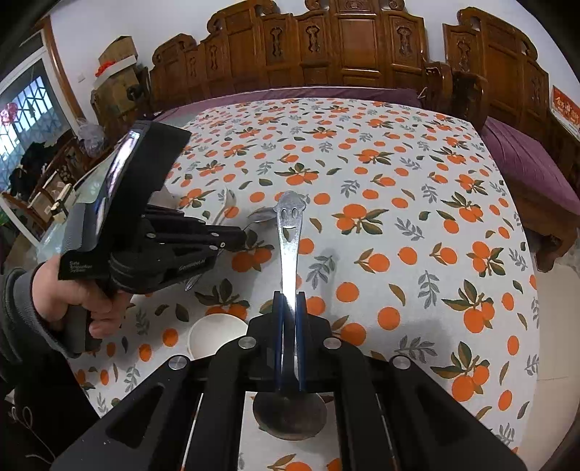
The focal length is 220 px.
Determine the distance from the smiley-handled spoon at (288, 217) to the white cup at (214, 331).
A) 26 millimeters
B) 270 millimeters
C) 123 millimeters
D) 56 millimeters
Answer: C)
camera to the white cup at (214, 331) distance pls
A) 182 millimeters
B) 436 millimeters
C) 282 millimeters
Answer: A)
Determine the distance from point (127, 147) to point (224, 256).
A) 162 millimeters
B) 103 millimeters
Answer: A)
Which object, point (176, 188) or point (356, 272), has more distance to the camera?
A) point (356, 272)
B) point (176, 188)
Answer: B)
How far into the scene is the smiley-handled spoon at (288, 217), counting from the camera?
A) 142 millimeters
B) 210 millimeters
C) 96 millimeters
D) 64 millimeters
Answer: A)
